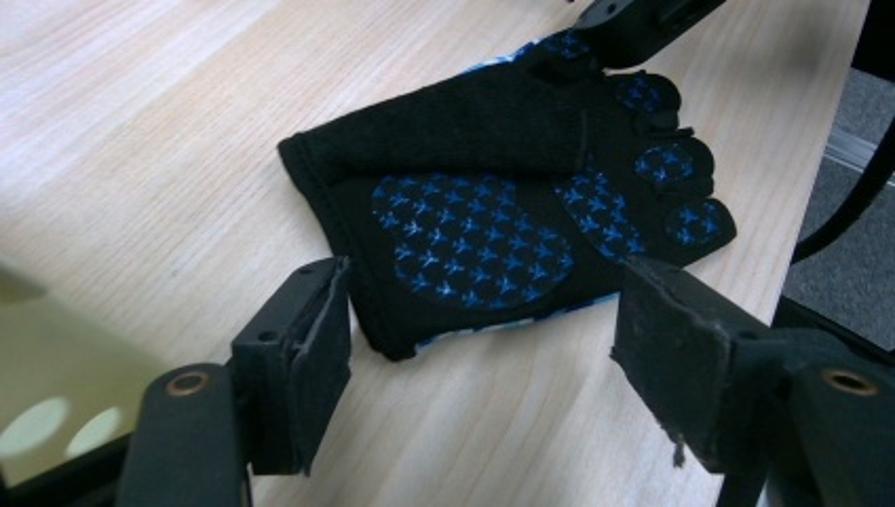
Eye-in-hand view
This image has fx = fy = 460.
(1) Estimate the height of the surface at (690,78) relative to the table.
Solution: 0.000 meters
